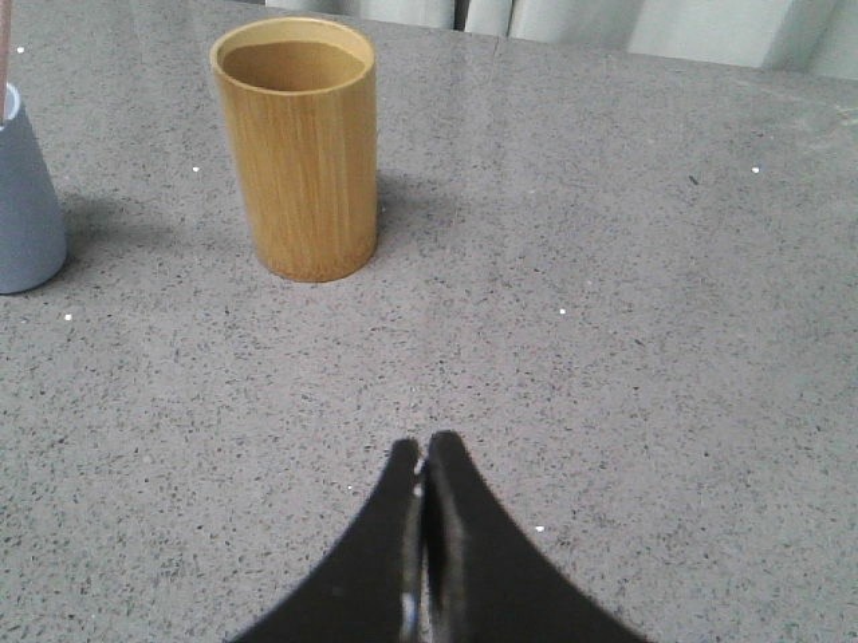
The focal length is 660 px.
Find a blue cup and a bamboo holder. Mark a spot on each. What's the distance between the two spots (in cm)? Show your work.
Blue cup: at (31, 217), depth ≈ 36.2 cm
Bamboo holder: at (296, 77), depth ≈ 37.6 cm
Offset across the image ≈ 16.3 cm
Depth offset = 37.6 - 36.2 = 1.4 cm
Straight-line distance = √(offset across the image² + depth offset²) = √(16.3² + 1.4²) = 16.4 cm
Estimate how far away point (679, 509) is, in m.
0.319
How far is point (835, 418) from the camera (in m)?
0.359
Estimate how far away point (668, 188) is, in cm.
48.9
